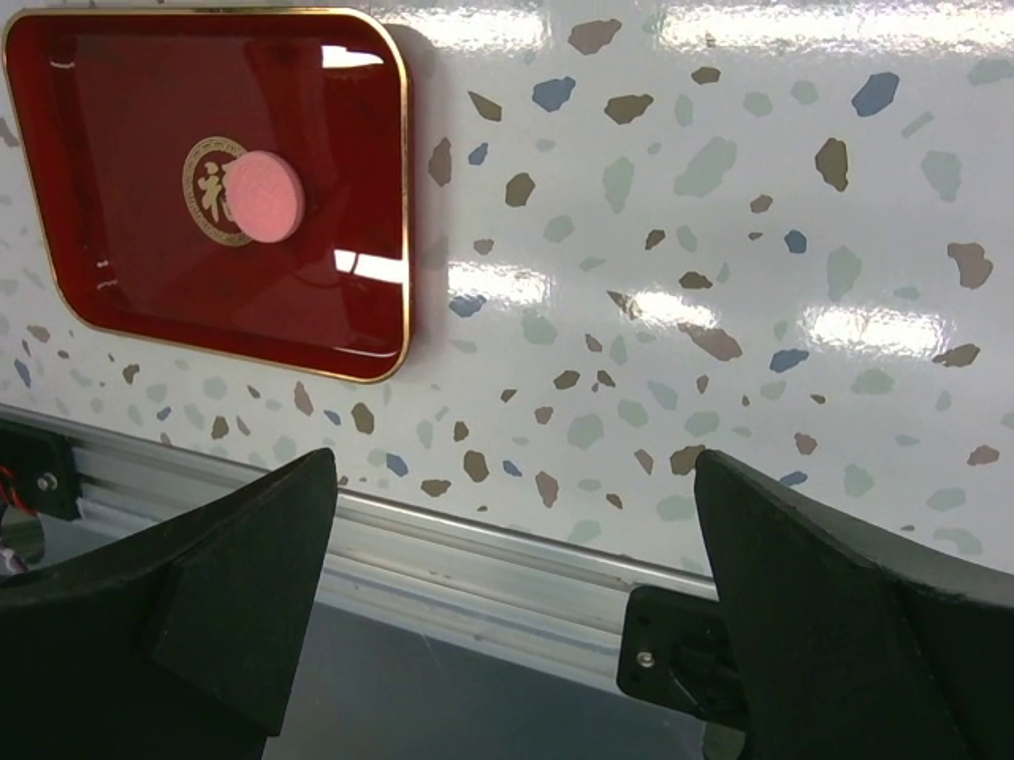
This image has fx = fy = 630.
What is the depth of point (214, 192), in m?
0.329
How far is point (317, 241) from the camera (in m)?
0.318
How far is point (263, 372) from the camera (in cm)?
36.5
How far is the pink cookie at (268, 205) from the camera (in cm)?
30.1
